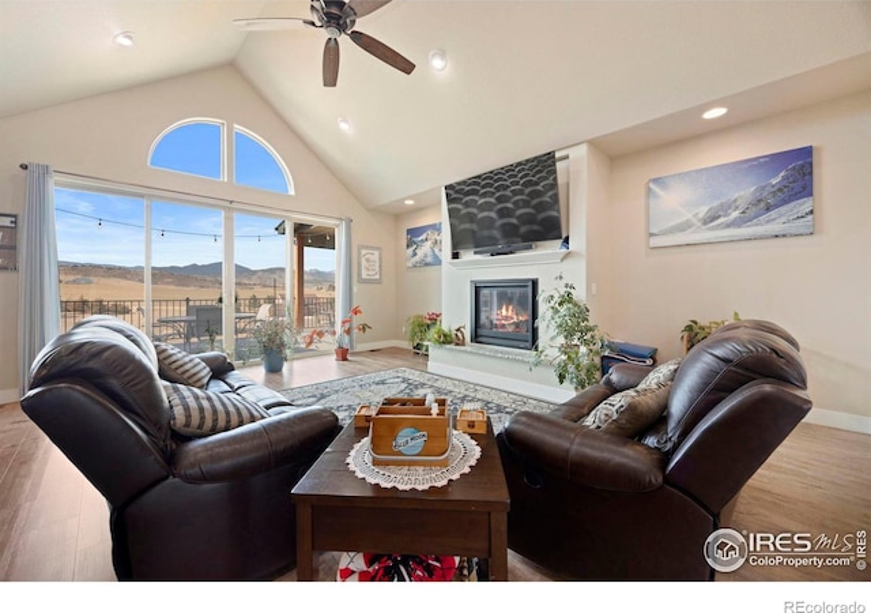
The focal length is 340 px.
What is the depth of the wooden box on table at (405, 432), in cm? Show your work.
Endpoints: (368, 433), (451, 433)
Physical size ≈ 26.9 cm
Apparent size = 451 − 368 = 83 px
Depth = focal length × physical size ÷ apparent size = 340 × 26.9 ÷ 83 = 110.2 cm
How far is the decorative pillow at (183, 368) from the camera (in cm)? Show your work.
Endpoints: (154, 348), (212, 373)
Physical size ≈ 38.2 cm
Apparent size = √((212 − 154)² + (373 − 348)²) = 63 px
Depth = focal length × physical size ÷ apparent size = 340 × 38.2 ÷ 63 = 206.2 cm
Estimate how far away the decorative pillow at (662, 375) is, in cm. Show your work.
Endpoints: (637, 388), (682, 360)
Physical size ≈ 23.4 cm
Apparent size = √((682 − 637)² + (388 − 360)²) = 53 px
Depth = focal length × physical size ÷ apparent size = 340 × 23.4 ÷ 53 = 150.1 cm
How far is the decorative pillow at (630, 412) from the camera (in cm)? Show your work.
Endpoints: (598, 429), (669, 385)
Physical size ≈ 32.2 cm
Apparent size = √((669 − 598)² + (429 − 385)²) = 84 px
Depth = focal length × physical size ÷ apparent size = 340 × 32.2 ÷ 84 = 130.3 cm
